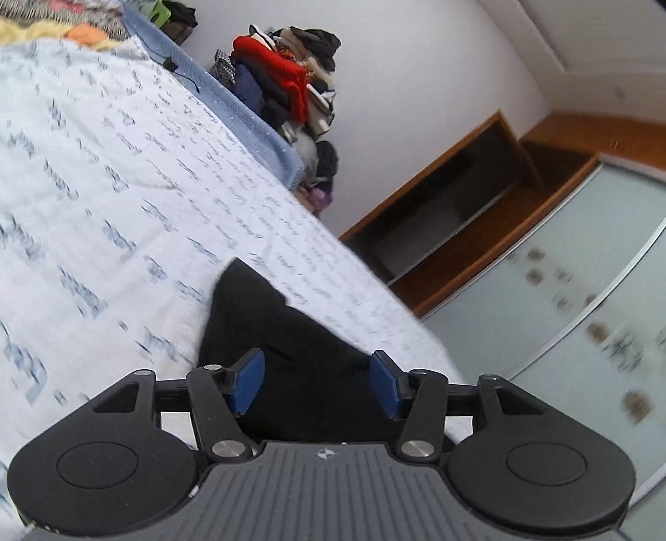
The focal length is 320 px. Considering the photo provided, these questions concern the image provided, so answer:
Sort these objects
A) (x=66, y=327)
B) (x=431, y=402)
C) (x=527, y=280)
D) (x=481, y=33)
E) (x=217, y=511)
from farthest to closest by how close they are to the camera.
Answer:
1. (x=481, y=33)
2. (x=527, y=280)
3. (x=66, y=327)
4. (x=431, y=402)
5. (x=217, y=511)

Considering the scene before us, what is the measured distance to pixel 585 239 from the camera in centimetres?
134.8

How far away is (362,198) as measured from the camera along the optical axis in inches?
112.84

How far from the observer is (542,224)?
1.709 metres

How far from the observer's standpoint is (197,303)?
0.264 m

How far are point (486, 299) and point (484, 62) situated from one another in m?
2.278

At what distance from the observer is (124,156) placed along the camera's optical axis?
0.295 m

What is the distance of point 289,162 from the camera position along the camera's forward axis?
116.8 cm

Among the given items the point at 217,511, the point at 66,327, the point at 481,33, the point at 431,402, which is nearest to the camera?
the point at 217,511

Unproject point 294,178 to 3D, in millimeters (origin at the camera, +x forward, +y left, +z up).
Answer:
(1165, 140, 340)

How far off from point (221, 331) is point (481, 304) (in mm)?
1715

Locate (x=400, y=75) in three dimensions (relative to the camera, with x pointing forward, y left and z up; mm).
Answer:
(2385, -579, 1669)

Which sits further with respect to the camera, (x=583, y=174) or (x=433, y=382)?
(x=583, y=174)

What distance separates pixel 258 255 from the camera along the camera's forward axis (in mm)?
424

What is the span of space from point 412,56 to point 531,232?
1.782m

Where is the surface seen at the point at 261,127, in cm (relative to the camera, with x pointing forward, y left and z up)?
(112.9, 26.5, 54.0)

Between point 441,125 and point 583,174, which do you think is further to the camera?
point 441,125

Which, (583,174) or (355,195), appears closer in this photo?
(583,174)

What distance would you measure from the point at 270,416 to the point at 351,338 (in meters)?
0.279

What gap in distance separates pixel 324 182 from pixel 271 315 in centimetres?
235.9

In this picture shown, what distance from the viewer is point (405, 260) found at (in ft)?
12.147

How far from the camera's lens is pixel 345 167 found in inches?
107.28

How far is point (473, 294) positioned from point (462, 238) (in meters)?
1.340
